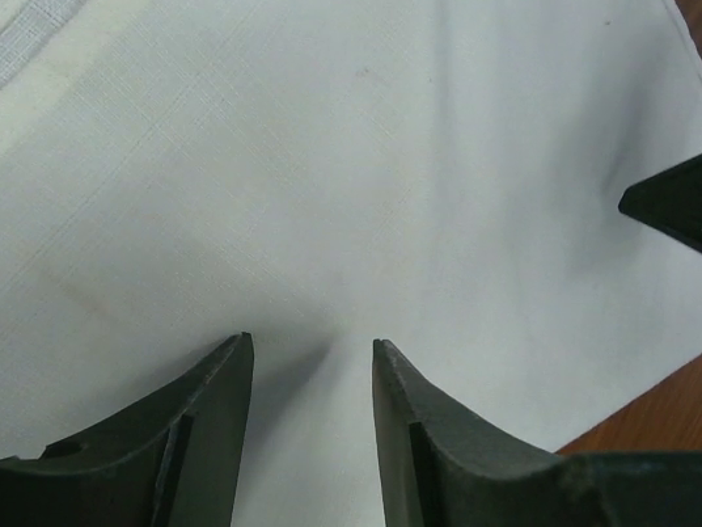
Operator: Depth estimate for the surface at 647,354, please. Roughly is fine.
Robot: 11 inches
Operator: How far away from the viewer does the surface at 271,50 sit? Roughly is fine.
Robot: 6 inches
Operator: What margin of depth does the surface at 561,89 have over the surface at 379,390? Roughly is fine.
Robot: 4 inches
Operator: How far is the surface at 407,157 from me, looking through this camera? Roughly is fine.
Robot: 7 inches
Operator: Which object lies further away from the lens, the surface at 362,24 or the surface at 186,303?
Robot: the surface at 362,24
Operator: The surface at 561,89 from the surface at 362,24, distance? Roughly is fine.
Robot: 4 inches
